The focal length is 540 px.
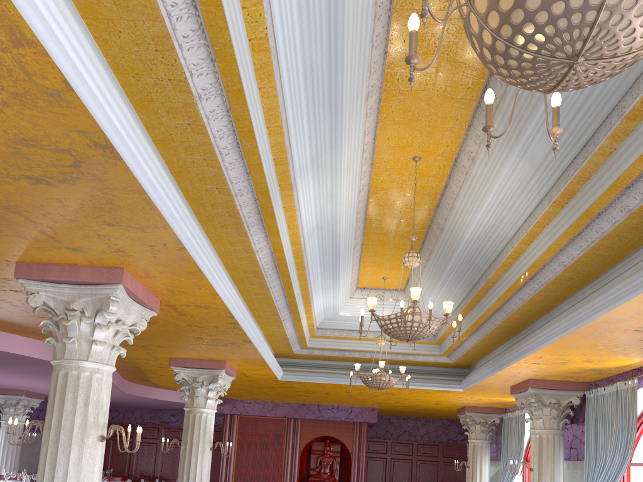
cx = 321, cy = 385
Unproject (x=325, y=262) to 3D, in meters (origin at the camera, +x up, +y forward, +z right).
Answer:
(1.80, 7.88, 0.06)

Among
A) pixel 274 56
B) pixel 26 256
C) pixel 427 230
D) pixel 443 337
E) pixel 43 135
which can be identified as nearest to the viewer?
pixel 43 135

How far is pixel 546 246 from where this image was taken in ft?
18.3

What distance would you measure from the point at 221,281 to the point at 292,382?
656 cm

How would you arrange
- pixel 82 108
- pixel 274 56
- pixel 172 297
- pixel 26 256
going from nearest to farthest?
pixel 82 108 → pixel 274 56 → pixel 26 256 → pixel 172 297

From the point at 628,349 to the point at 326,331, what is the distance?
572cm

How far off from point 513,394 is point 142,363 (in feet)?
24.1

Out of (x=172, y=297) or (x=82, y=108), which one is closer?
(x=82, y=108)

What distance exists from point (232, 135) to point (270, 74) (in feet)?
1.69

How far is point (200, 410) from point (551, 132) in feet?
27.8

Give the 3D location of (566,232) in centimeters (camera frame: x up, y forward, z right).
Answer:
(148, 520, 236)

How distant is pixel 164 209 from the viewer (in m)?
3.84

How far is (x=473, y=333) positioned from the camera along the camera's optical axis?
918 cm

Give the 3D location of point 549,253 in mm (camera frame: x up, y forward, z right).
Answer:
(1402, 5725, 2430)

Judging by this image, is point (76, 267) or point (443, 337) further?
point (443, 337)

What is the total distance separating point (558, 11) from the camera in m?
1.58

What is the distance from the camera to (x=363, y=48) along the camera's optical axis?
404cm

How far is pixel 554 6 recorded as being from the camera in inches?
61.9

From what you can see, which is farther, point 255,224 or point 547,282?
point 547,282

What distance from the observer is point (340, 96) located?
169 inches

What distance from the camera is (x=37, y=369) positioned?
410 inches

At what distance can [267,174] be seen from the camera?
15.0 feet

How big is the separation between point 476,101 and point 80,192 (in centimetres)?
360
